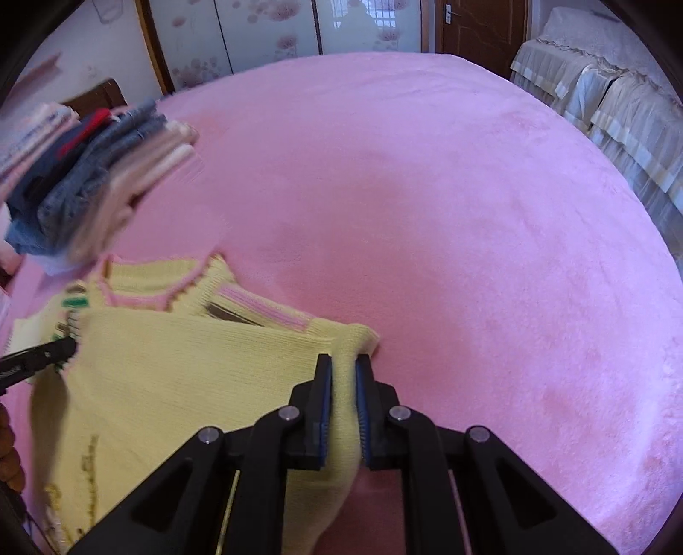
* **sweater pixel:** (170,376)
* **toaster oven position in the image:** toaster oven not visible
